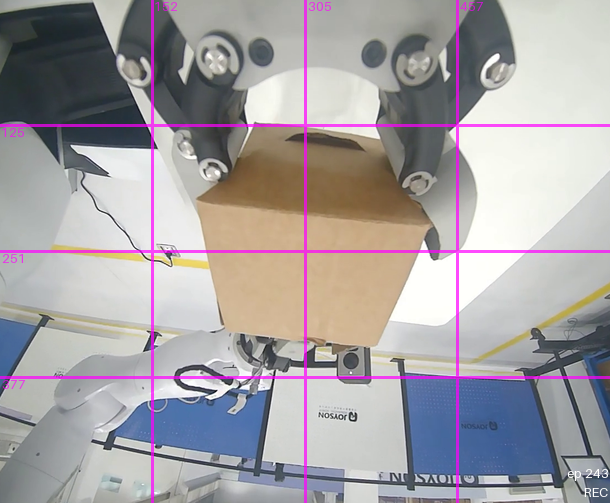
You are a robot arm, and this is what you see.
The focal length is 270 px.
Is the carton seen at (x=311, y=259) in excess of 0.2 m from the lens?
No.

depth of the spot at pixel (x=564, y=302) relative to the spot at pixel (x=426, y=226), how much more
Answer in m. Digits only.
1.61

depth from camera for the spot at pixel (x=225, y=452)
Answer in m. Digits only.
2.49

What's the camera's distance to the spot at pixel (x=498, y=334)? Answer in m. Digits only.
2.22

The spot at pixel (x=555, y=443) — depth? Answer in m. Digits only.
2.46

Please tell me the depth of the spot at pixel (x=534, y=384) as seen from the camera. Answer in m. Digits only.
2.83

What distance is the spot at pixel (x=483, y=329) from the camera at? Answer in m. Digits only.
2.16

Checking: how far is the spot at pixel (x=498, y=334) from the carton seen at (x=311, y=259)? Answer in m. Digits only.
2.82

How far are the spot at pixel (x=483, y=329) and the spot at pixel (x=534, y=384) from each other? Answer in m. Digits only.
1.57

